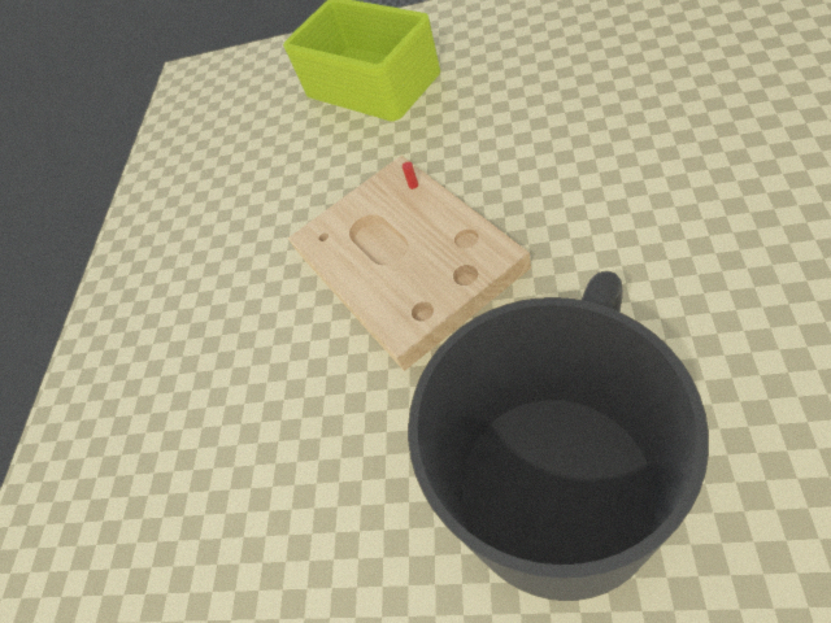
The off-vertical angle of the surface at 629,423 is 2°.
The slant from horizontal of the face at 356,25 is 90°.
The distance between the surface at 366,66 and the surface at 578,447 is 23.1 centimeters.
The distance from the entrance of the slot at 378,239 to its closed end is 0.7 centimeters.
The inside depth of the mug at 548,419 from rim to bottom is 6.8 centimeters.
